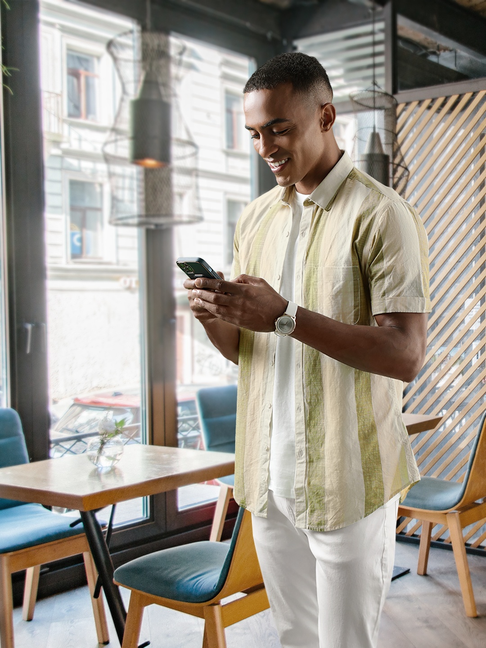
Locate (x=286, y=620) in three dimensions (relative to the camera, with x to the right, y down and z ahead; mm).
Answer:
(91, 621, 1423)

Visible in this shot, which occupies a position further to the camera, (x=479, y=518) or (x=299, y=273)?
(x=479, y=518)

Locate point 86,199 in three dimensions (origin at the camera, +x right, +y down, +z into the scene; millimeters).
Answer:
(-790, -629, 3432)

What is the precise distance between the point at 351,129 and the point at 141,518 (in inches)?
103

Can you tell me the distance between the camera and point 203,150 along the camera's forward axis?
404 centimetres

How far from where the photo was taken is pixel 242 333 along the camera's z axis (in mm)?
1498

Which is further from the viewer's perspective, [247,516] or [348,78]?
[348,78]

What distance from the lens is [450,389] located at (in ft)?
12.5

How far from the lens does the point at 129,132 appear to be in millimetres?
2844

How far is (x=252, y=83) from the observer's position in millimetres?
1354

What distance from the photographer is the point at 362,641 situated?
1.26 meters

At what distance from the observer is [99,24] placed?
3.49 m

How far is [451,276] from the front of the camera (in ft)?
12.4

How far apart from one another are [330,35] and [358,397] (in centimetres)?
367

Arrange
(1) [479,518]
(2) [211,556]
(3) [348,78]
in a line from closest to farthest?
(2) [211,556] < (1) [479,518] < (3) [348,78]

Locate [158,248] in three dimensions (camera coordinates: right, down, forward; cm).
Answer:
(-46, -42, 373)

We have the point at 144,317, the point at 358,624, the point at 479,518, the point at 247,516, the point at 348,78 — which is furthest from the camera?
the point at 348,78

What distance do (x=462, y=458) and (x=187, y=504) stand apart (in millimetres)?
1563

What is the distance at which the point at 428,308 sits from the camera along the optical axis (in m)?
1.25

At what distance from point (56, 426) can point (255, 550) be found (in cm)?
170

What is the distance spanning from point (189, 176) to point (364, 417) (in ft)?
6.86

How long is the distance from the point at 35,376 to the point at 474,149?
2.59 metres

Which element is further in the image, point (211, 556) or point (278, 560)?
point (211, 556)
